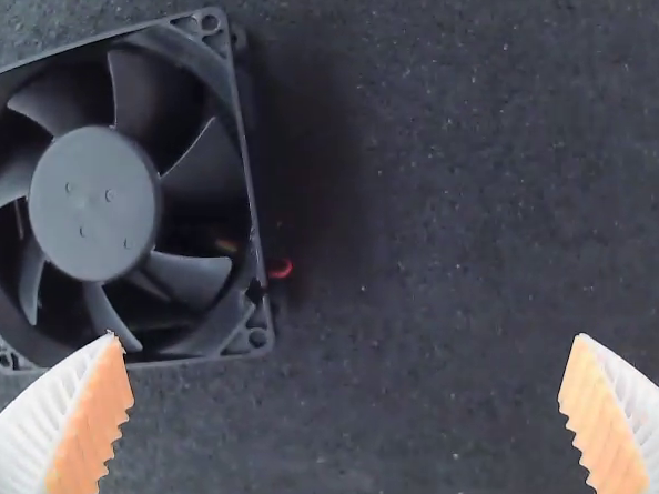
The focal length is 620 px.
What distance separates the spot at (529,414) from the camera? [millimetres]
194 millimetres
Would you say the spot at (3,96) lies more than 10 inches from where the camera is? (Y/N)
N
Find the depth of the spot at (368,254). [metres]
0.186 metres
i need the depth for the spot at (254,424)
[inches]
7.8 inches
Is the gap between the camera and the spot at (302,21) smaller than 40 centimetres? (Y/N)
Y
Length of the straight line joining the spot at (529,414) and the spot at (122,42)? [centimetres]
17.5 centimetres
